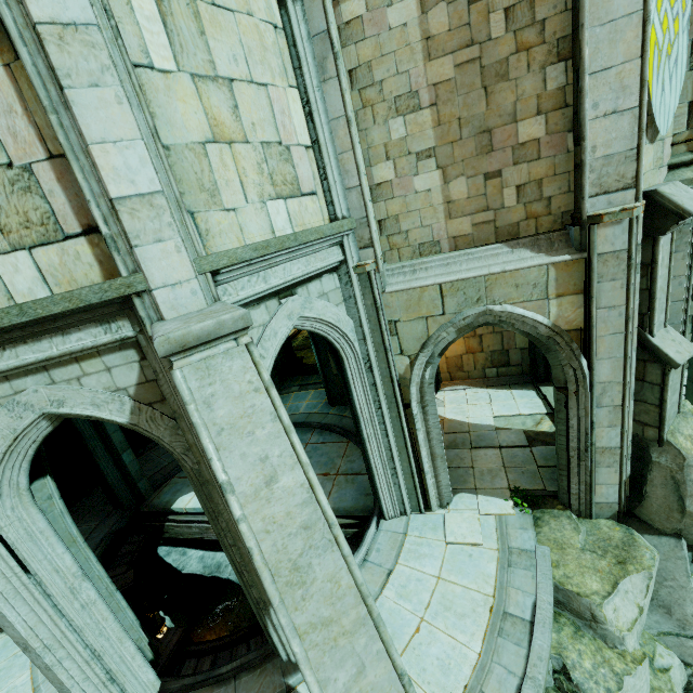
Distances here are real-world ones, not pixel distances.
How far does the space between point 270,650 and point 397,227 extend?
848 cm

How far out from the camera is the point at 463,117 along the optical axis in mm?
5875

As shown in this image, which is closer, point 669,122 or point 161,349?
point 161,349

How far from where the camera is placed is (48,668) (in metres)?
5.34

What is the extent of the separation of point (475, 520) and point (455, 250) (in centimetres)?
610

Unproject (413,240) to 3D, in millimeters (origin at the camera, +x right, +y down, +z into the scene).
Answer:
(1314, -2083, 6836)

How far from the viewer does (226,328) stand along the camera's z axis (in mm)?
3322

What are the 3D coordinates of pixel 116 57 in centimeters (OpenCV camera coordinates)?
(-225, -283, 339)

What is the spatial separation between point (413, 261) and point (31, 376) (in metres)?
6.07

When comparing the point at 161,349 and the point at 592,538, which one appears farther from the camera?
the point at 592,538

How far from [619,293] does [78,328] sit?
7897 millimetres

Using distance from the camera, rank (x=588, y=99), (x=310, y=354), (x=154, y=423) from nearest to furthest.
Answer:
(x=154, y=423), (x=588, y=99), (x=310, y=354)

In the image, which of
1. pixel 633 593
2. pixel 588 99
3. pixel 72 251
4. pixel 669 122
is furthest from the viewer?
pixel 633 593

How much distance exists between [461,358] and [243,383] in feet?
37.3

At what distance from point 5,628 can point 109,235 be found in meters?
6.03

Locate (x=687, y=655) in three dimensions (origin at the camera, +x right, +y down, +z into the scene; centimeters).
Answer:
(681, 619, 693)

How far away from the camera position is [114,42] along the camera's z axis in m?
3.37

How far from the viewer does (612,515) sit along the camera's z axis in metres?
7.44

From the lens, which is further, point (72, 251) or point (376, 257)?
point (376, 257)

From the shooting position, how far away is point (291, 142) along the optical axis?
18.3ft

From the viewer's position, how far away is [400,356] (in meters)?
7.30

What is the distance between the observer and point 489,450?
10.1m

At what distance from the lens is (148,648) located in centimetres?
672
